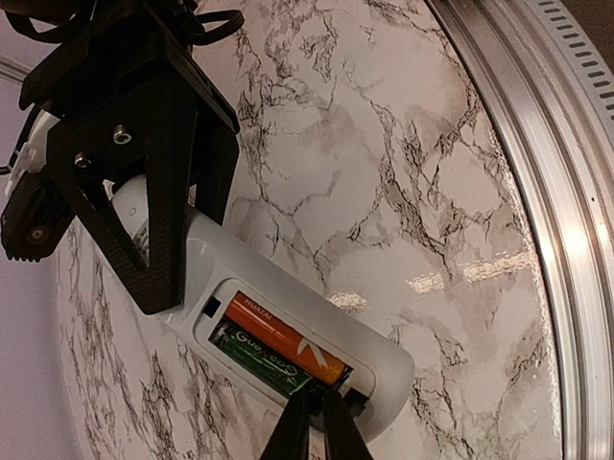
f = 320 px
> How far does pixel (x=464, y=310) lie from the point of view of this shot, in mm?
204 millimetres
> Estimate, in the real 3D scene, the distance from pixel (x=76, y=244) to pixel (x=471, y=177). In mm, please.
569 millimetres
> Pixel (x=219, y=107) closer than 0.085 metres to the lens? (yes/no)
no
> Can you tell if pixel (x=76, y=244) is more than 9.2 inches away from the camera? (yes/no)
yes
